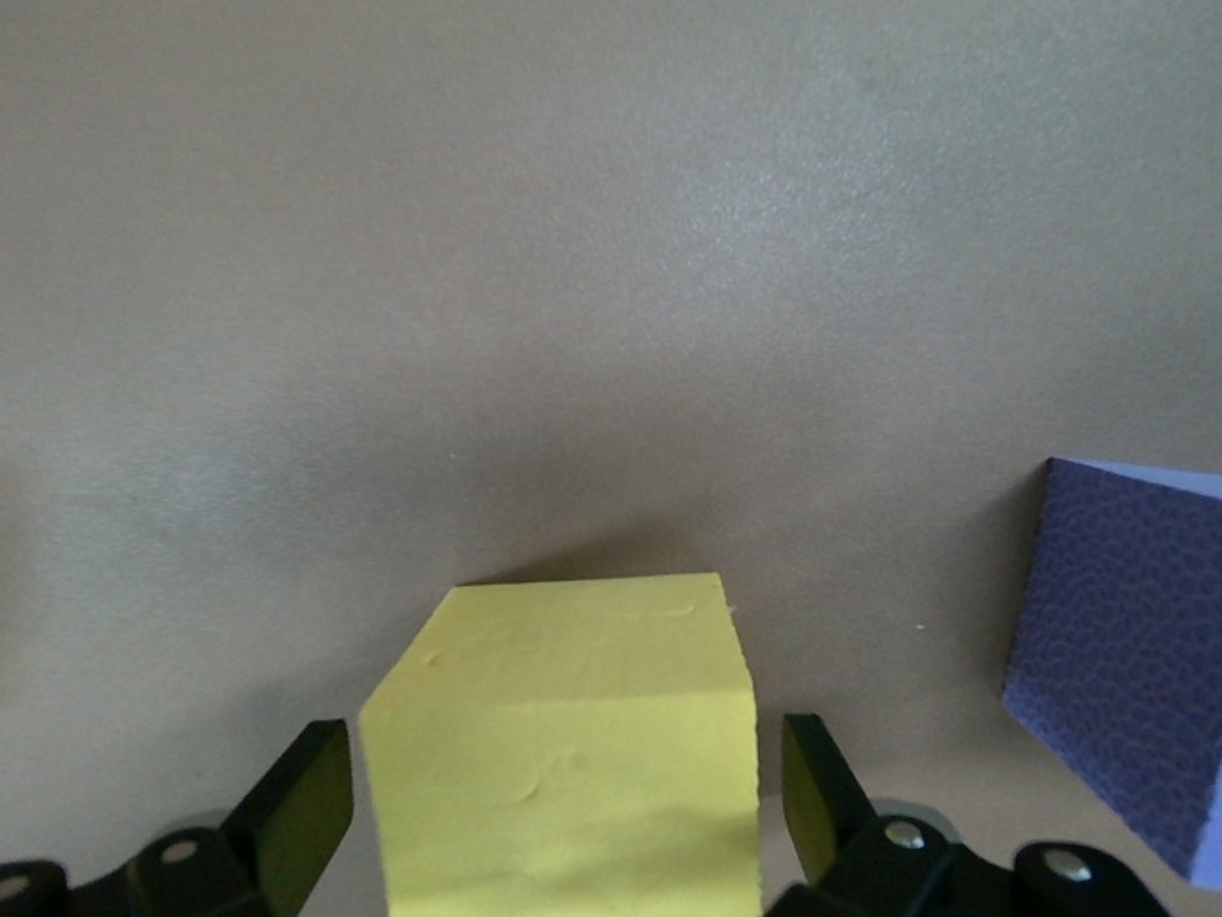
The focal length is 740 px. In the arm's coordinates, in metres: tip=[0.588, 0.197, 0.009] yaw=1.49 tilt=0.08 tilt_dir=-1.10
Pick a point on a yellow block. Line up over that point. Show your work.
Yellow block: at (564, 767)
Spot straight below the gripper: (567, 730)
Gap right in the image ≈ 0.006 m
Gap up in the image ≈ 0.023 m, ignoring height (the point only appears below the landing spot because of the viewpoint)
Image right, in the arm's axes = (cos(yaw), sin(yaw)) = (cos(1.49), sin(1.49)) = (0.081, 0.997)
Image up, in the arm's axes = (-sin(yaw), cos(yaw)) = (-0.997, 0.081)
Move = gap right × image right + gap up × image up = 0.006 × (0.081, 0.997) + 0.023 × (-0.997, 0.081) = (-0.022, 0.008) m
New position = tip + move = (0.588, 0.197) + (-0.022, 0.008) = (0.566, 0.205) m
Length of the move = √((-0.022)² + 0.008²) = 0.023 m
Already lined up (within 0.02 m)? 0.023 ≥ 0.02, so no
